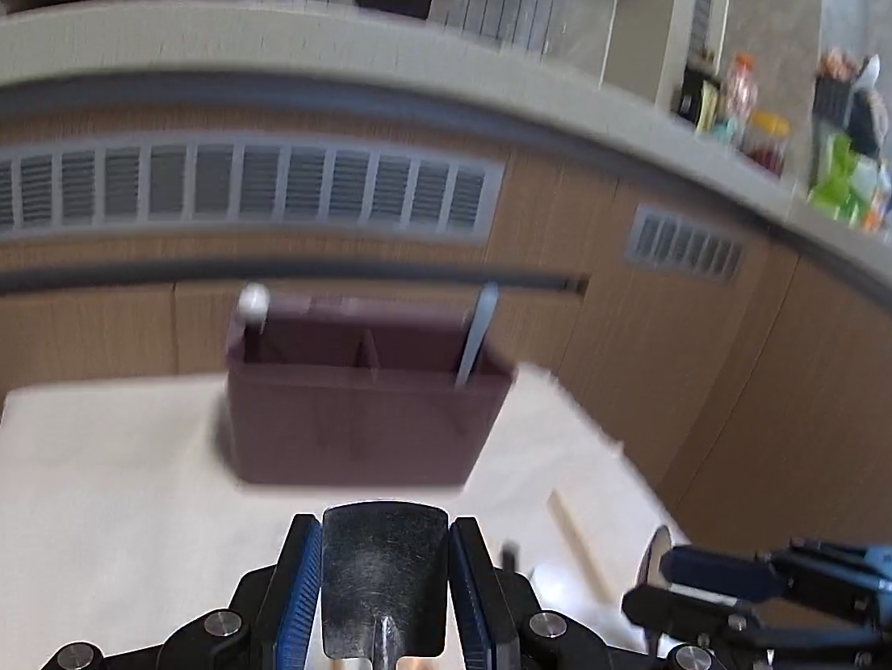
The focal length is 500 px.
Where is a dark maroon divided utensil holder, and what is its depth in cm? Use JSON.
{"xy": [346, 392], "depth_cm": 29.4}
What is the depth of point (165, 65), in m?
0.266
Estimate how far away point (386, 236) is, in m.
0.423
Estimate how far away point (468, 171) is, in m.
0.411
